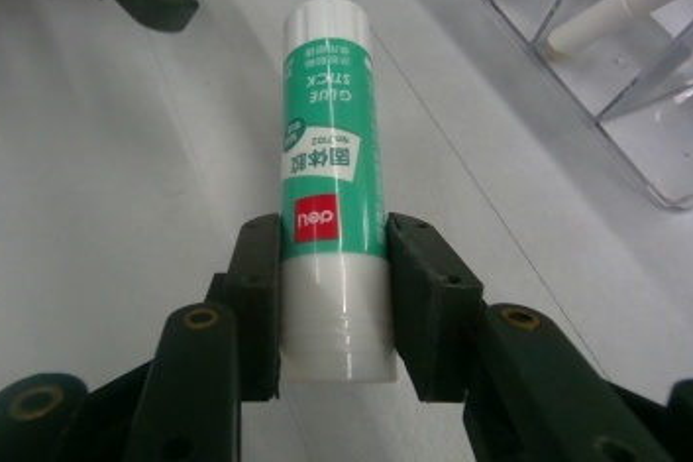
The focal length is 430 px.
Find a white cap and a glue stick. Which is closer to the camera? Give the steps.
White cap: pixel (328, 16), depth: about 9.5 cm
Glue stick: pixel (338, 348), depth: about 7.2 cm
Depths: 7.2 < 9.5
Closer: glue stick
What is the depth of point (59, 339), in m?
0.139
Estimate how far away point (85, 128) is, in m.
0.171
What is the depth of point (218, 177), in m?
0.161
